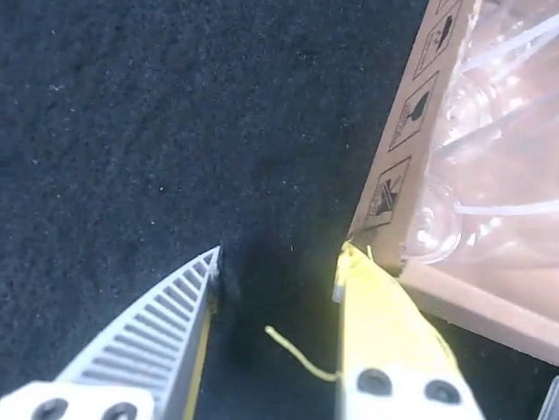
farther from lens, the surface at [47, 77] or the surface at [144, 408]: the surface at [47, 77]
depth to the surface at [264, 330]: 14 centimeters
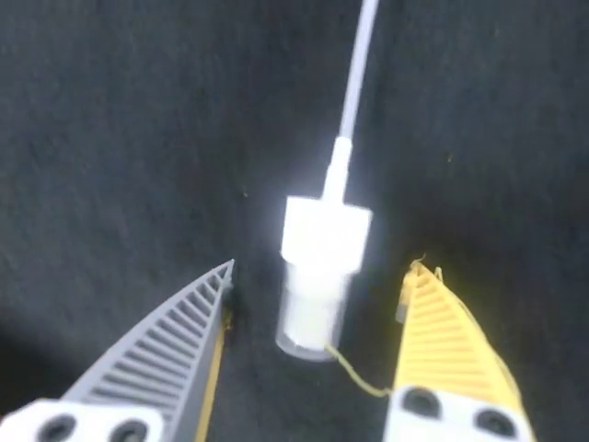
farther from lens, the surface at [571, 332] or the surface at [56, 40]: the surface at [56, 40]
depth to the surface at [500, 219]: 12 centimeters
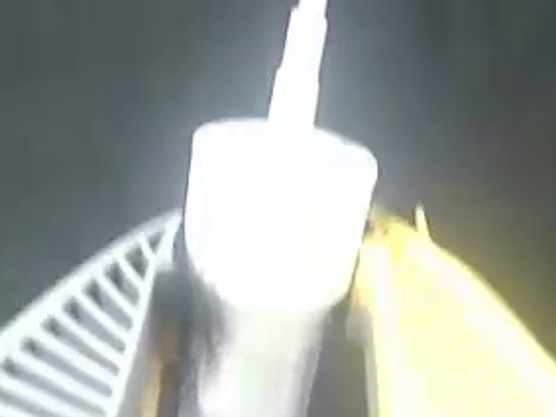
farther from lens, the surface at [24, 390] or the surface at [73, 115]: the surface at [73, 115]
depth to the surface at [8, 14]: 31 centimeters
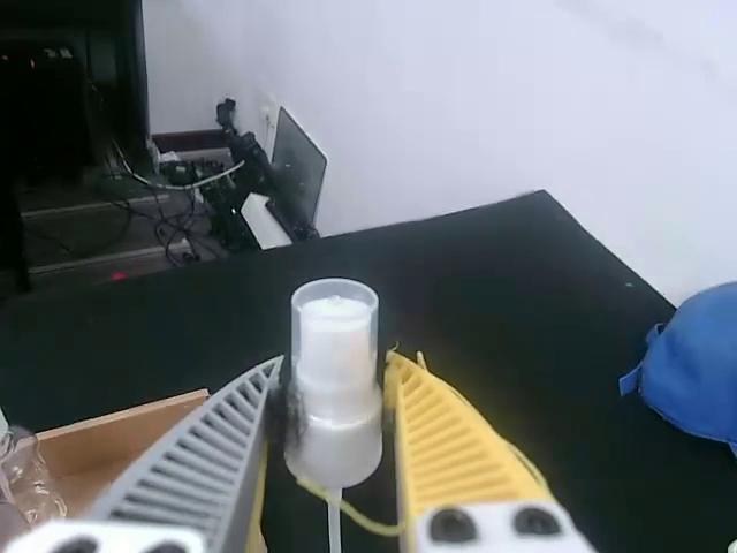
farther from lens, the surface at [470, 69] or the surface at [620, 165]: the surface at [470, 69]
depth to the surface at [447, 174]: 87 centimeters
